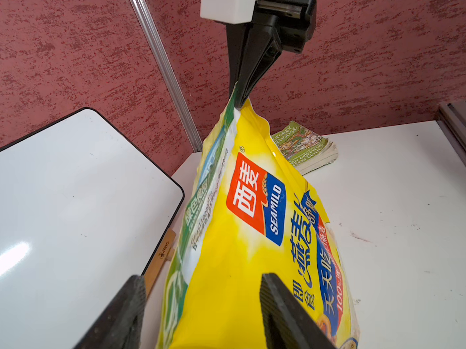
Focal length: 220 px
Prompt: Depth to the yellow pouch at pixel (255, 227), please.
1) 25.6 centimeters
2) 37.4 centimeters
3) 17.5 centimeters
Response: 3)

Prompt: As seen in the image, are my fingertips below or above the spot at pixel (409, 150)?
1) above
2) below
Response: 2)

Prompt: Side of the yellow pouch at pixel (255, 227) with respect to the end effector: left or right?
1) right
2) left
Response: 1)

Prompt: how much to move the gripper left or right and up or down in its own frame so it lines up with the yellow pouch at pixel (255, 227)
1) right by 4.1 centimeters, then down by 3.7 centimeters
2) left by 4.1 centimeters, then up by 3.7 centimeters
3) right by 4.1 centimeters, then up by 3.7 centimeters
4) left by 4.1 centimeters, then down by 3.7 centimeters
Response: 1)

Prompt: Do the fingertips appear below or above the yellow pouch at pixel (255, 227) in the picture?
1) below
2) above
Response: 1)

